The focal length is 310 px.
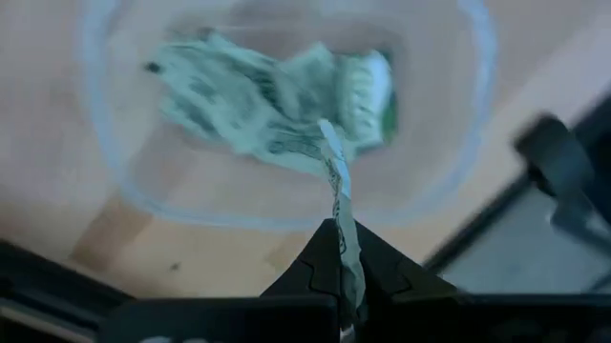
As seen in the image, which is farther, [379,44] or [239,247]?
[239,247]

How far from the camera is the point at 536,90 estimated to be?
163mm

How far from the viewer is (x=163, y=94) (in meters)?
0.14

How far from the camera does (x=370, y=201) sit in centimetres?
17.8

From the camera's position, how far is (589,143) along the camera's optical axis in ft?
0.59

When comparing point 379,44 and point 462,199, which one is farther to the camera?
point 462,199

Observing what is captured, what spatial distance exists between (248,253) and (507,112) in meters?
0.16

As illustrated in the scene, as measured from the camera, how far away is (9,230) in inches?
6.22

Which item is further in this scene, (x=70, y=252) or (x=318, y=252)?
(x=70, y=252)

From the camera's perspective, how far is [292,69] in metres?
0.13

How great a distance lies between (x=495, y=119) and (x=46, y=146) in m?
0.23

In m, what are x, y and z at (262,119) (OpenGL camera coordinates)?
(-0.021, 0.026, -0.143)

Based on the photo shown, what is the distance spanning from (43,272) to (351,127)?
0.18 m

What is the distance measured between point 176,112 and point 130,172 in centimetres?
4.2

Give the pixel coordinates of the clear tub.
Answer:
(449, 171)

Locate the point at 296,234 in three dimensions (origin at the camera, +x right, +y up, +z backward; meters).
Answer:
(-0.007, -0.034, -0.178)

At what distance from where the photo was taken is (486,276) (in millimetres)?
211

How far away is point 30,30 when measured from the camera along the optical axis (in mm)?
126
